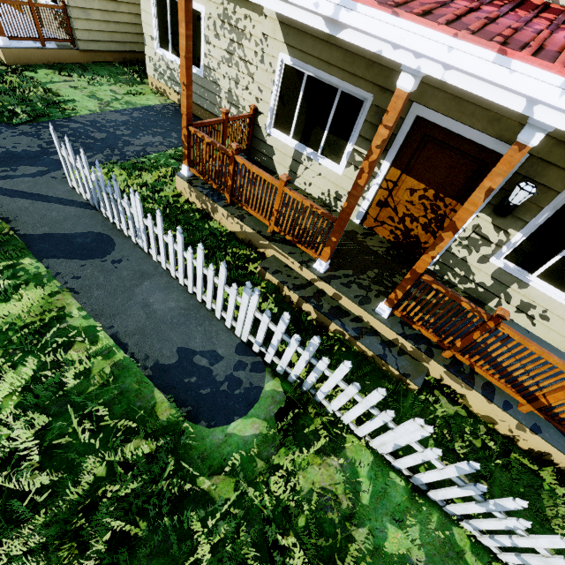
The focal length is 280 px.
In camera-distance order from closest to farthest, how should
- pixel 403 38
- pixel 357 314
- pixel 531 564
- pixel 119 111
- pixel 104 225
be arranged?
pixel 403 38 < pixel 531 564 < pixel 357 314 < pixel 104 225 < pixel 119 111

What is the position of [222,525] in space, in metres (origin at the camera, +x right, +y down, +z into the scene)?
(-0.56, 2.28, 2.65)

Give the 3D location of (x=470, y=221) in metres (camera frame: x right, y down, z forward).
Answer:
(3.06, -1.00, 4.61)

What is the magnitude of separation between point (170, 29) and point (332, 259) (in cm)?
781

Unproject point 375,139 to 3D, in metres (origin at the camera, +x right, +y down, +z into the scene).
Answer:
(1.05, -1.61, 3.17)

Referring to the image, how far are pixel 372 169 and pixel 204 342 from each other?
3.13 m

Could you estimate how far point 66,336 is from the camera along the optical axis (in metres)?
3.54

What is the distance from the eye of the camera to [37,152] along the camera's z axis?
5.76 m

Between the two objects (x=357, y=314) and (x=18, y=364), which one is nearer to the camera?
(x=18, y=364)

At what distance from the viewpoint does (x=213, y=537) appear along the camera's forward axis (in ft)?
8.33

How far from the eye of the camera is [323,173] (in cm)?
579

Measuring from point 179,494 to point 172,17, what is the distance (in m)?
10.1

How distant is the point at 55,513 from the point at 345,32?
5.15 metres

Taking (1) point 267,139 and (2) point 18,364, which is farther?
(1) point 267,139

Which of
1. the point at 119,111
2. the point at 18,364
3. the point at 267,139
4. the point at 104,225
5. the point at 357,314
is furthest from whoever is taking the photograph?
the point at 119,111

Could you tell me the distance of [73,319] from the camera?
12.1 feet

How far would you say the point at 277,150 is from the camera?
6.20 metres

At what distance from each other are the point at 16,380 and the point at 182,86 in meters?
4.62

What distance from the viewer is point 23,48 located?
7871 mm

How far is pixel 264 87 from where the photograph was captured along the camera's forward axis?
223 inches

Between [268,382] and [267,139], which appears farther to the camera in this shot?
[267,139]

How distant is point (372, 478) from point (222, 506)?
167cm

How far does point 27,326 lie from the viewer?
3521 millimetres
